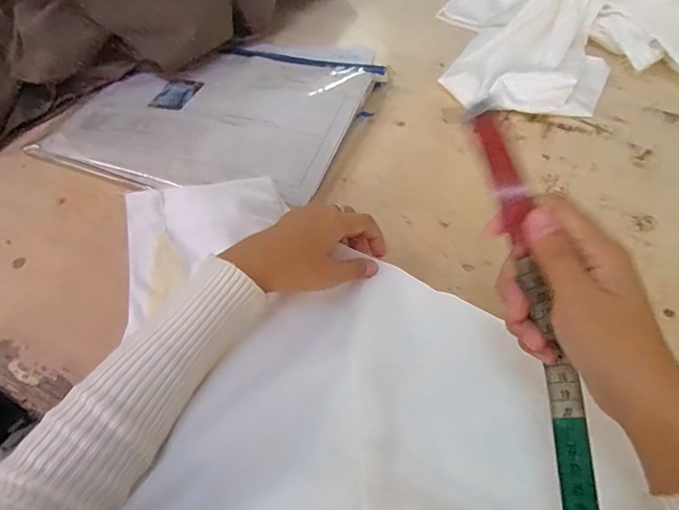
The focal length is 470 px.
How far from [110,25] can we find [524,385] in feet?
1.79

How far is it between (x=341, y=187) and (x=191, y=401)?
0.24 m

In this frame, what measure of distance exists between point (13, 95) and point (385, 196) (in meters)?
0.43

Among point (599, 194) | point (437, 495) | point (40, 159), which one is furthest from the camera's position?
point (40, 159)

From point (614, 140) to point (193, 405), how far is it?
0.46 meters

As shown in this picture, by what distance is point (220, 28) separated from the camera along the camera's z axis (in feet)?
1.86

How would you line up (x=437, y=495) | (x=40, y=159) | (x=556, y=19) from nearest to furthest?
(x=437, y=495), (x=40, y=159), (x=556, y=19)

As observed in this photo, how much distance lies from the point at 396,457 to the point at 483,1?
1.945 feet

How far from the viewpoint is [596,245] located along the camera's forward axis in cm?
23.9

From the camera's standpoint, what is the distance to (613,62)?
21.47 inches

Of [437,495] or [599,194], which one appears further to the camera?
[599,194]

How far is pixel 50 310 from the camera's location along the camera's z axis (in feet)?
1.27

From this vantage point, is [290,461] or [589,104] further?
[589,104]

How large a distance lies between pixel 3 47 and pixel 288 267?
460mm

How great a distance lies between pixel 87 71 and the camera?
547mm

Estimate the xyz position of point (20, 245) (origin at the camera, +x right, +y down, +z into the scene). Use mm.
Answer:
(-299, -7, 436)

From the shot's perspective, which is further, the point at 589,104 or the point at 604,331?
the point at 589,104

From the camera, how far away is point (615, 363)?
22.6cm

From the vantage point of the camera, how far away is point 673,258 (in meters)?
0.40

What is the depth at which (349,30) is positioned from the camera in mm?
662

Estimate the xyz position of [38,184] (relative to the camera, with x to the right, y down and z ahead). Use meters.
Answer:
(-0.307, -0.069, 0.480)

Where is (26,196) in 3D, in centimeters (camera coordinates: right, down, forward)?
(-31.5, -5.6, 47.1)

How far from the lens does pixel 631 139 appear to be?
0.48 meters
